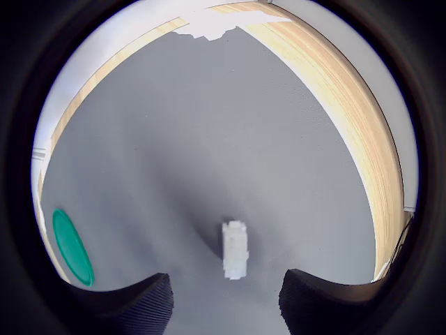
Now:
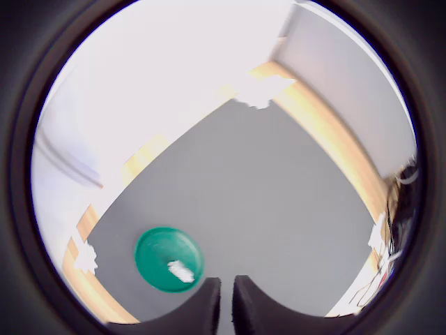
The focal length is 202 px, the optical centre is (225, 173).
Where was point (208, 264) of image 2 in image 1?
[97, 272]
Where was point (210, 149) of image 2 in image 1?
[107, 108]
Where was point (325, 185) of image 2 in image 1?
[322, 218]
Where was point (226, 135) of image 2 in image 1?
[136, 82]
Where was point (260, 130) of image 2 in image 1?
[199, 71]
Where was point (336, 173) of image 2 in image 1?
[352, 194]
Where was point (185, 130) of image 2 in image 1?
[97, 83]
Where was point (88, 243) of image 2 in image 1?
[41, 208]
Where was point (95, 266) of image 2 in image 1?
[46, 229]
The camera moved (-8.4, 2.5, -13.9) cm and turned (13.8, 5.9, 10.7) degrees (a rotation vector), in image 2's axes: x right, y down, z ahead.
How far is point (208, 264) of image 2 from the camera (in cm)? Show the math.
Same point in image 1: (97, 272)
Lens distortion: too large to triangulate
Depth by eye ≈ 20.3 cm
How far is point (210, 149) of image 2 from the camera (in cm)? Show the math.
Same point in image 1: (107, 108)
Lens distortion: too large to triangulate
Depth by eye ≈ 24.4 cm
